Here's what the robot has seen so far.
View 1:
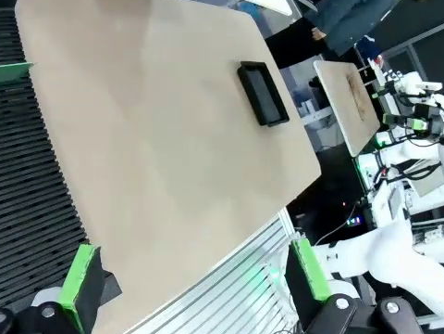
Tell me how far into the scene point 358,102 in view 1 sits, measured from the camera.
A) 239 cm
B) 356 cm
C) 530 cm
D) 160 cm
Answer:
A) 239 cm
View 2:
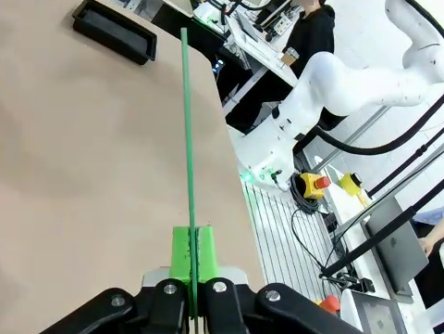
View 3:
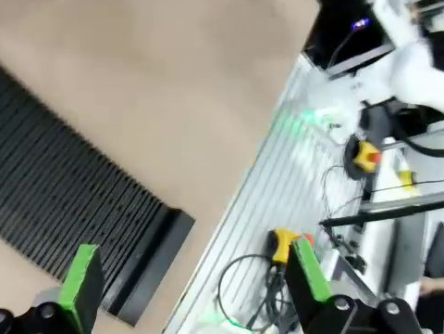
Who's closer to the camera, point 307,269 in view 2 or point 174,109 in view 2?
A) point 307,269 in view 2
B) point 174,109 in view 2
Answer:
B) point 174,109 in view 2
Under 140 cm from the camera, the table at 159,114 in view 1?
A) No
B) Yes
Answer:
B) Yes
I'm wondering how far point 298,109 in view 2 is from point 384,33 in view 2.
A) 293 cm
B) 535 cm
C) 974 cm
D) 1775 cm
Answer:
A) 293 cm
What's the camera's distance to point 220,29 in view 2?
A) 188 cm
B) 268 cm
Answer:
A) 188 cm
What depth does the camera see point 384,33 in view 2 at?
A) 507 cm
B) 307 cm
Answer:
B) 307 cm
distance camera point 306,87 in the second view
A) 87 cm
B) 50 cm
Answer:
A) 87 cm
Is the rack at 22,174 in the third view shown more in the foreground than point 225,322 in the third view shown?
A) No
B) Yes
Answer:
B) Yes
